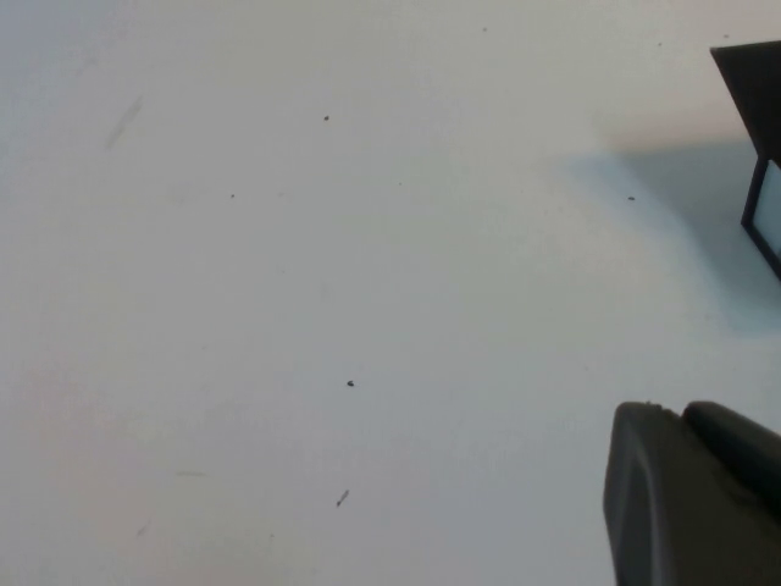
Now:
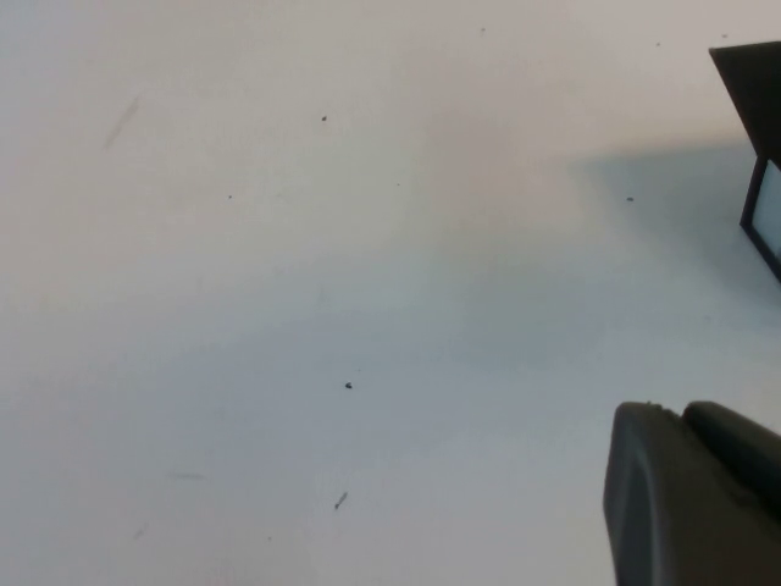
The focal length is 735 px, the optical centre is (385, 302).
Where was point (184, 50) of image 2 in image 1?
[186, 50]
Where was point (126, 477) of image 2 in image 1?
[128, 476]
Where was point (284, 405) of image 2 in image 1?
[286, 404]
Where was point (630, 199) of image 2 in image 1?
[631, 198]
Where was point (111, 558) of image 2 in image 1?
[113, 556]
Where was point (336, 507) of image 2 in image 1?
[337, 504]
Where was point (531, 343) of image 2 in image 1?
[532, 342]
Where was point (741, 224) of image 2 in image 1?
[742, 223]
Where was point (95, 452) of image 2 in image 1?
[97, 450]
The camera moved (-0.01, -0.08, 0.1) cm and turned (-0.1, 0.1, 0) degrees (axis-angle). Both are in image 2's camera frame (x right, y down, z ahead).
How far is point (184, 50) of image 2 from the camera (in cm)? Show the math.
Match in image 1: (186, 50)
Lens distortion: small
Without the rotation = (186, 50) rotated by (0.1, -0.1, 0) degrees = (185, 48)
Disparity in y = 48 - 50 = -2 px, too small to triangulate
Estimated depth ≈ 63.5 cm
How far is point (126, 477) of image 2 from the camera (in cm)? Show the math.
Match in image 1: (128, 476)
Lens distortion: small
Without the rotation = (128, 476) rotated by (0.1, -0.1, 0) degrees = (127, 475)
Disparity in y = 475 - 477 = -2 px, too small to triangulate
Estimated depth ≈ 31.3 cm
